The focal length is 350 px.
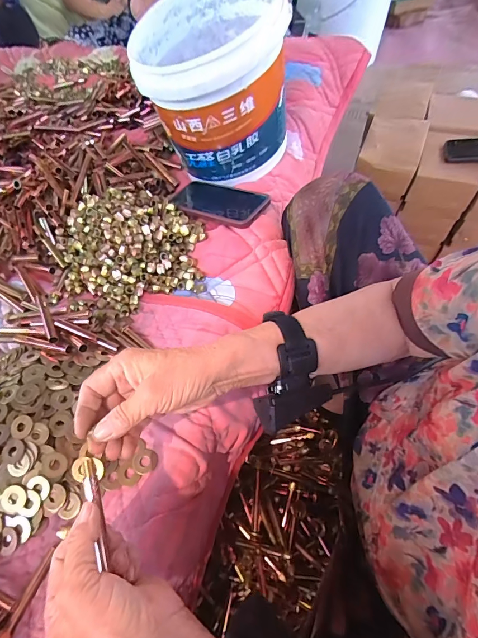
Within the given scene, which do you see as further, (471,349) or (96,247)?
(96,247)

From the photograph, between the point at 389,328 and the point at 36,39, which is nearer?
the point at 389,328

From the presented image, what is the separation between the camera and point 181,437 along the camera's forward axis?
1.167 ft

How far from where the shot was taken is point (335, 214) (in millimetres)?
437

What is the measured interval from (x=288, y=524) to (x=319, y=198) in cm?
45.6

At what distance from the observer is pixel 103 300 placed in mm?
469

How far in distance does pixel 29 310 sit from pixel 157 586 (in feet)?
1.270

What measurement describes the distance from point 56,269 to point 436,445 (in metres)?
0.525

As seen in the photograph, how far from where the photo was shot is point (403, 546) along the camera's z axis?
0.321 m

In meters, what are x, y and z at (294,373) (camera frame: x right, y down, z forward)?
(0.047, 0.051, 0.321)

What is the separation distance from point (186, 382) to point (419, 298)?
21.1cm

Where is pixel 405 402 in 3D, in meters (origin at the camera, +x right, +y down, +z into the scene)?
(0.183, 0.096, 0.411)

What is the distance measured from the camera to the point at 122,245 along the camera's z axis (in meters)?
0.490

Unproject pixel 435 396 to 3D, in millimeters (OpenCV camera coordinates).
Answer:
(183, 76, 352)

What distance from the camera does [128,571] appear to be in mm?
240

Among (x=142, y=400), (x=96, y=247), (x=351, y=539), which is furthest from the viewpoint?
(x=96, y=247)

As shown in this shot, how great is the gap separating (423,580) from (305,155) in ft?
2.184

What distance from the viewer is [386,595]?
0.327 meters

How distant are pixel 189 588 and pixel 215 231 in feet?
1.496

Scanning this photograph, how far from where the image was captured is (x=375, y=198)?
44.8 cm

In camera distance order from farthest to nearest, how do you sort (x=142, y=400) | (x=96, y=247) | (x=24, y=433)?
(x=96, y=247) → (x=24, y=433) → (x=142, y=400)

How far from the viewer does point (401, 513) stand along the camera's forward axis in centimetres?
31.9
